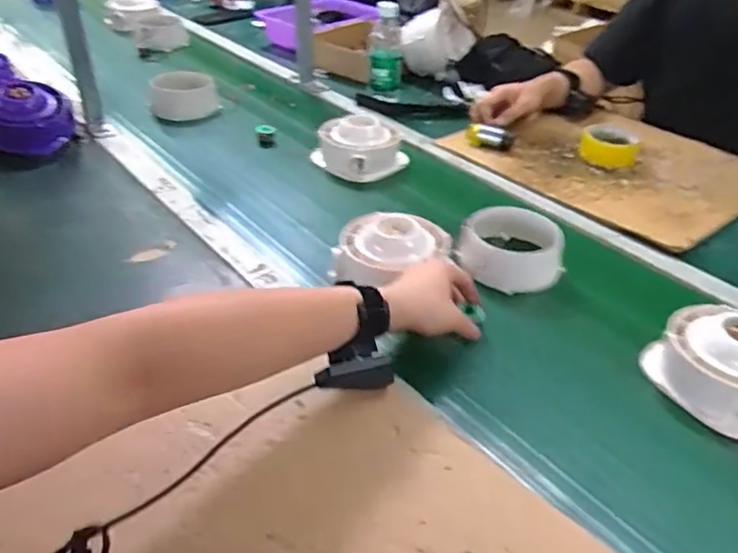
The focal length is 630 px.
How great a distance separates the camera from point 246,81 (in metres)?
1.22

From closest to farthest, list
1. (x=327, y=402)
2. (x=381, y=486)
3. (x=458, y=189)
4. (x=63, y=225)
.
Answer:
(x=381, y=486) < (x=327, y=402) < (x=63, y=225) < (x=458, y=189)

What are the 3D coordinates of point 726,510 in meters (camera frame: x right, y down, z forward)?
(0.322, 0.212, 0.568)

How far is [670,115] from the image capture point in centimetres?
117.8

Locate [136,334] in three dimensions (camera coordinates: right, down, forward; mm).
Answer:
(-154, 38, 418)

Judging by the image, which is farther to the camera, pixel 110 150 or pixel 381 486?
pixel 110 150

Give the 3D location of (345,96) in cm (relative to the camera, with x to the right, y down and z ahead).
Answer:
(-4.5, -33.6, 117.3)

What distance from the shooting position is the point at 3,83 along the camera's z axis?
36.14 inches

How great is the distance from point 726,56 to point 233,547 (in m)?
1.11

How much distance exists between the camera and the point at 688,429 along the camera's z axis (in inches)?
24.48

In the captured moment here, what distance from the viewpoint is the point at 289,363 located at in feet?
1.71

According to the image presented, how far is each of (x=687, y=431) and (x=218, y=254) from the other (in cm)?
55.3

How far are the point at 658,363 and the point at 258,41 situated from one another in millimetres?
1141

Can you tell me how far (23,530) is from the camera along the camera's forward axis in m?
0.46

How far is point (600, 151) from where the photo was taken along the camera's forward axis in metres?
1.06

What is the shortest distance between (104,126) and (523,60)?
0.80m

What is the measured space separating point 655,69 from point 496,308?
710 millimetres

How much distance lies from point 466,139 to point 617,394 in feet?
1.85

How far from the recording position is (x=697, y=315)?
0.66m

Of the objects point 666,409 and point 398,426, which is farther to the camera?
point 666,409

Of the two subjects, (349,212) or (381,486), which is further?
(349,212)

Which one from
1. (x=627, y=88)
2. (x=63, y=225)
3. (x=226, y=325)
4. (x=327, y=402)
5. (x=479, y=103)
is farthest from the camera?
(x=627, y=88)

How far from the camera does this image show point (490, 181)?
957mm
